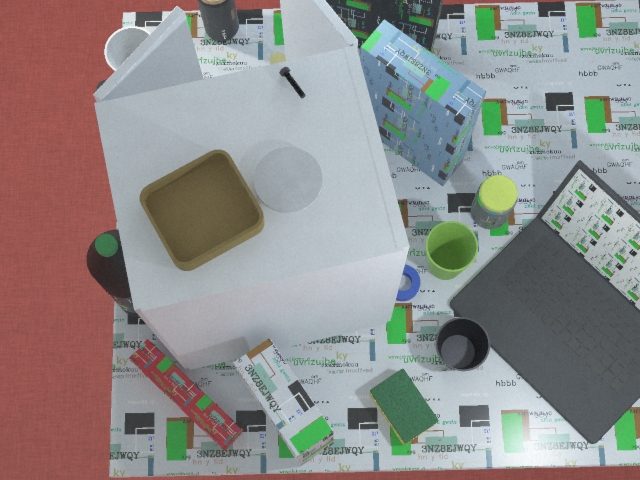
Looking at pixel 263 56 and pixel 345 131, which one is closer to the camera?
pixel 345 131

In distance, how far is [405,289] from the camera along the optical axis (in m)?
1.842

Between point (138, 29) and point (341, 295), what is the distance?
652 mm

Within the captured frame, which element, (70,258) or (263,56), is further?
(70,258)

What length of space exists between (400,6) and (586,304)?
58.0 centimetres

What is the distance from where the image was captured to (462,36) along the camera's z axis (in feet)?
6.445

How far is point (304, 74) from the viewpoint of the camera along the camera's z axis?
4.691 ft

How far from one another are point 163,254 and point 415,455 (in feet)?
2.057

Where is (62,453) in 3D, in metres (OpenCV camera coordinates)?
(-0.594, 0.493, 2.523)

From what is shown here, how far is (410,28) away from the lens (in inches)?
72.07

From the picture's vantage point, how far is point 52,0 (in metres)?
2.831

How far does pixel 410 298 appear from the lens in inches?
71.98

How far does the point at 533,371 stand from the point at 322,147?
61.8 cm

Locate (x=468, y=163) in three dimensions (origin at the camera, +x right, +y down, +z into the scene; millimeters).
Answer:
(258, -133, 1900)

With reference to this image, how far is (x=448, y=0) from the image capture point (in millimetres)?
2817

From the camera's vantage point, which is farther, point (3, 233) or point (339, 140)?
point (3, 233)

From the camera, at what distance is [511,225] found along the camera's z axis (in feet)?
6.134
